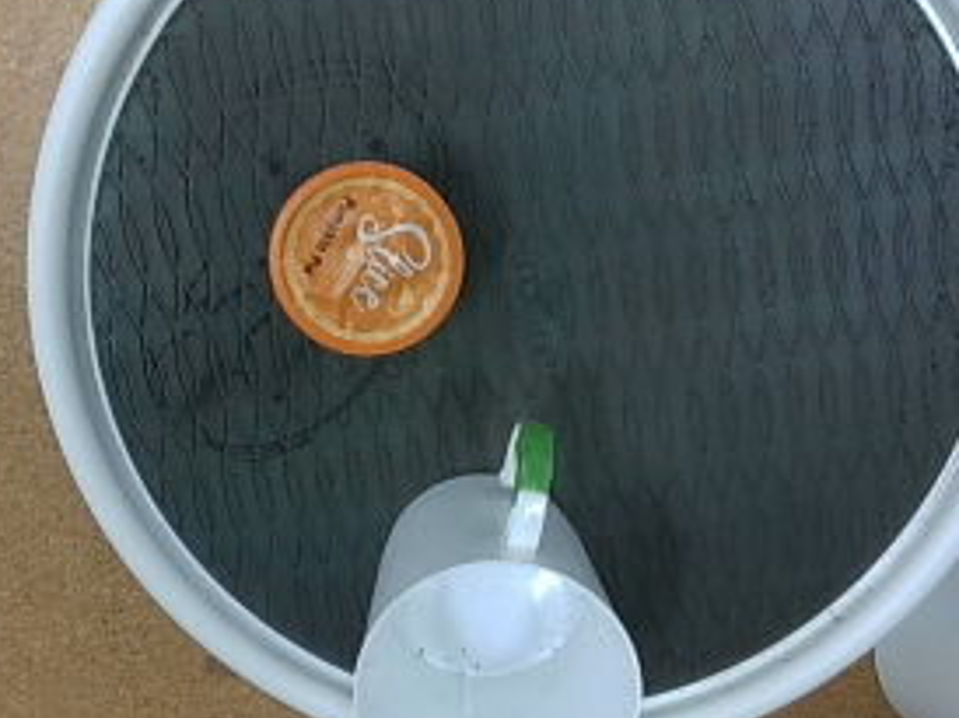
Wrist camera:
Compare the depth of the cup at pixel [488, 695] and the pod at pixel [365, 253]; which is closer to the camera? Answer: the pod
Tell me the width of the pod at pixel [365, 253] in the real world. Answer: 50 mm
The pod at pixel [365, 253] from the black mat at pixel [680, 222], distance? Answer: 101 mm
